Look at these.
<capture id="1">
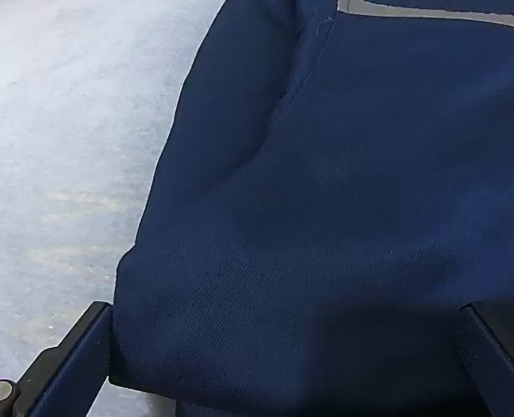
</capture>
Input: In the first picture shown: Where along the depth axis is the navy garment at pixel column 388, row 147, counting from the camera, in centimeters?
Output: roughly 12.3 cm
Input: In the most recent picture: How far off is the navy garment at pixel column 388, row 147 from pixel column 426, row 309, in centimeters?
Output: roughly 5.5 cm
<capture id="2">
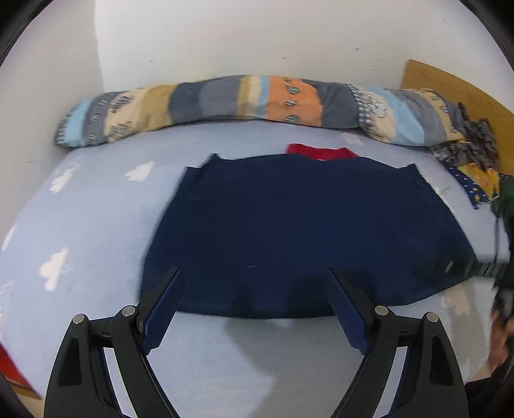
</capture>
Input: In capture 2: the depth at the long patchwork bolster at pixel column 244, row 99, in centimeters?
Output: roughly 51.3 cm
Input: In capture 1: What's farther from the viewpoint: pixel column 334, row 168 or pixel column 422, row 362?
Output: pixel column 334, row 168
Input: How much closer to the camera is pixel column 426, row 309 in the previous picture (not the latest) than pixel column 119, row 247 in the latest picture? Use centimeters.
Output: 16.2 cm
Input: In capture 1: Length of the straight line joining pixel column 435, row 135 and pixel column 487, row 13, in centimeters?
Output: roughly 11.8 cm
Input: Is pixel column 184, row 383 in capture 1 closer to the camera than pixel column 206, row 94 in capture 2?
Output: yes
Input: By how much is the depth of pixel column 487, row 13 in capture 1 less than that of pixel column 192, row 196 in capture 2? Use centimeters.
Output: 12.1 cm
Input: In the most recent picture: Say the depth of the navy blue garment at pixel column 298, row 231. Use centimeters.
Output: roughly 26.0 cm
